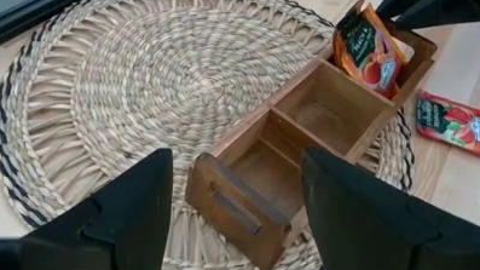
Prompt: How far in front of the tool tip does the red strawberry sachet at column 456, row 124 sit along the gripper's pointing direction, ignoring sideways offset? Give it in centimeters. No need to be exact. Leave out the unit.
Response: 25

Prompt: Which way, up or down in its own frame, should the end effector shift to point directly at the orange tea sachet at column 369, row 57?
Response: down

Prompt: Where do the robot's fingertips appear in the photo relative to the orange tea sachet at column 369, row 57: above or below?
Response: below

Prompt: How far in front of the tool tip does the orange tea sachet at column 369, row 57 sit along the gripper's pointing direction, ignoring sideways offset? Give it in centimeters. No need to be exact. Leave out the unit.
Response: 23

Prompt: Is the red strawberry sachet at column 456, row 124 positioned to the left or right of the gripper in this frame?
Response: right

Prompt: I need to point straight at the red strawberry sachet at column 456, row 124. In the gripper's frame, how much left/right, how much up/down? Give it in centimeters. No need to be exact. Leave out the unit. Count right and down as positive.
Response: [23, 10]

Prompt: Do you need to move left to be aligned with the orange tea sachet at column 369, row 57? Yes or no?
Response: no

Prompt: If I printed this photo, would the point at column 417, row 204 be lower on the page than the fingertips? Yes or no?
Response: yes

